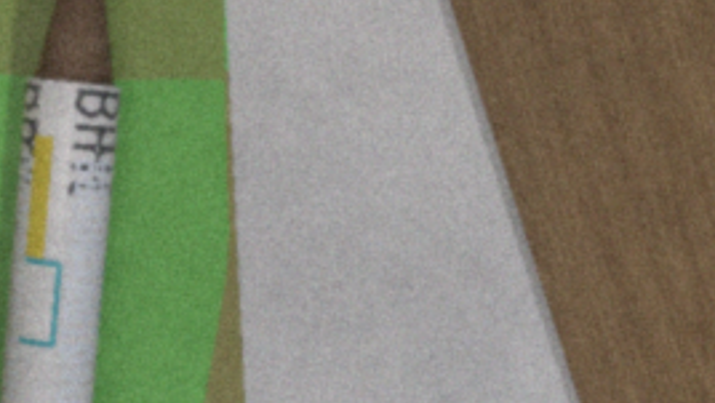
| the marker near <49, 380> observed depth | 16.8 centimetres. |
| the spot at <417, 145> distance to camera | 18.8 centimetres. |
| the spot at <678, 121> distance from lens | 87.0 centimetres. |
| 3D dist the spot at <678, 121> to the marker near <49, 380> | 75.2 centimetres. |
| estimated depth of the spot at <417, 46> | 18.7 centimetres. |
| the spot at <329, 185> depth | 18.7 centimetres. |
